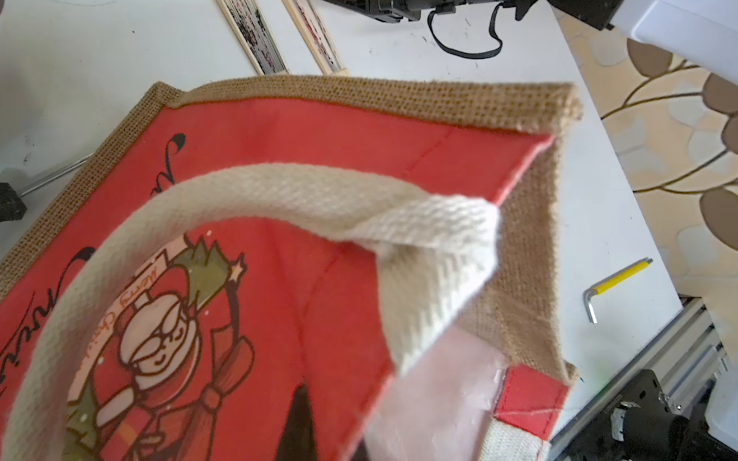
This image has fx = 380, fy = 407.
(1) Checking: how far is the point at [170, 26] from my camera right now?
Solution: 32.7 centimeters
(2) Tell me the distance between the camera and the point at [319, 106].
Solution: 13.6 centimeters
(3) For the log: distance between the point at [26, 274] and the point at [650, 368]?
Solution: 72.2 centimeters
